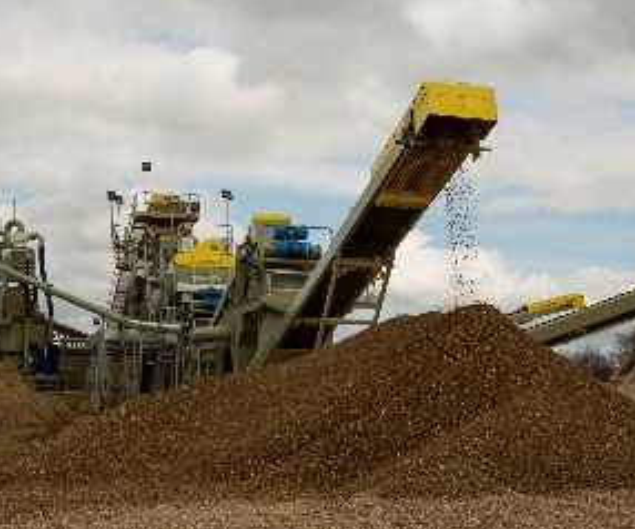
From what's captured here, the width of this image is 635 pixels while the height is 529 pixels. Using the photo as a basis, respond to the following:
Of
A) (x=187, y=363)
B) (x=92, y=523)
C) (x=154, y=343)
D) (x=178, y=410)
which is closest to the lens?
(x=92, y=523)

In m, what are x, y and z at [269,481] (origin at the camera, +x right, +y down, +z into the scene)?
(-0.40, 1.88, 9.44)

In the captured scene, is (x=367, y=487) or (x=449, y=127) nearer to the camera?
(x=367, y=487)

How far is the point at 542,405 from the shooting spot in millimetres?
9531

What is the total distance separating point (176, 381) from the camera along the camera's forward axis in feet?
67.0

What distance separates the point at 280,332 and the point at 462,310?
17.3 ft

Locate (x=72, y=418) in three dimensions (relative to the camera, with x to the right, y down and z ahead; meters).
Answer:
(-4.97, 3.16, 22.74)

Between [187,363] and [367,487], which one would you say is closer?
[367,487]

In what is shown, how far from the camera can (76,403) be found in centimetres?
2593

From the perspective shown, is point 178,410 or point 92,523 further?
point 178,410

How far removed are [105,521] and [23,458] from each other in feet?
12.0

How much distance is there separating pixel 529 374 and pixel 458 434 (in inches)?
57.3

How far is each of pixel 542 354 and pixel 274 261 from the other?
6.83 metres

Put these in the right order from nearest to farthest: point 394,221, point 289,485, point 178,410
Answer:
point 289,485
point 178,410
point 394,221

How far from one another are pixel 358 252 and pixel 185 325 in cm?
676

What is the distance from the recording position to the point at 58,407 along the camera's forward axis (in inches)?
914

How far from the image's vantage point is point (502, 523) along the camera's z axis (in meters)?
7.08

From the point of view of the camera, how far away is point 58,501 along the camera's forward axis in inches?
359

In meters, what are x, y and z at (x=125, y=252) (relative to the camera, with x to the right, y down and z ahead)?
(-4.98, -0.31, 28.97)

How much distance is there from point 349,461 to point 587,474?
210 centimetres

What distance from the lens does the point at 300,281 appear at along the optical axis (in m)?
16.7

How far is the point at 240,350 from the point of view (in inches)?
689

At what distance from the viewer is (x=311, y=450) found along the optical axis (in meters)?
9.78
